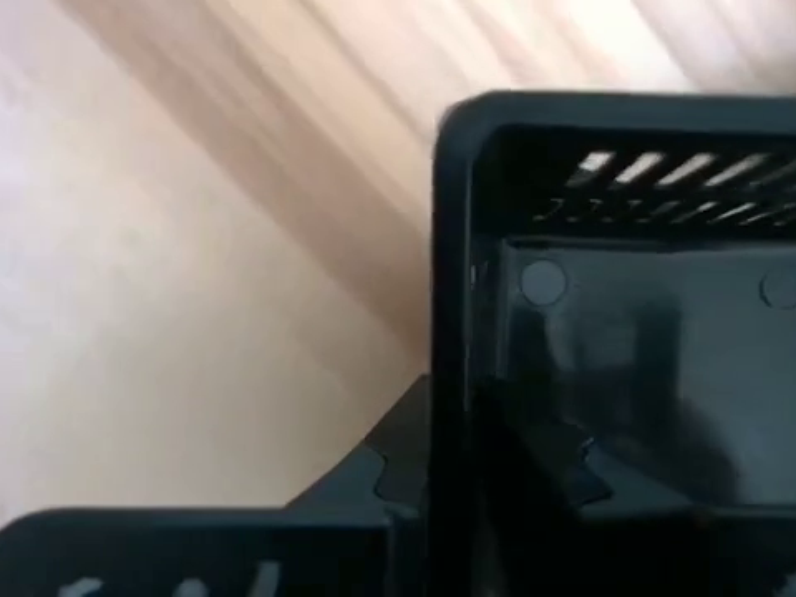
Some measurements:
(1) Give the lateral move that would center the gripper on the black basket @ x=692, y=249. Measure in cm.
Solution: right 6.3 cm
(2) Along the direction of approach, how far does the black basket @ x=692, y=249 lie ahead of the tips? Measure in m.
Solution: 0.043 m
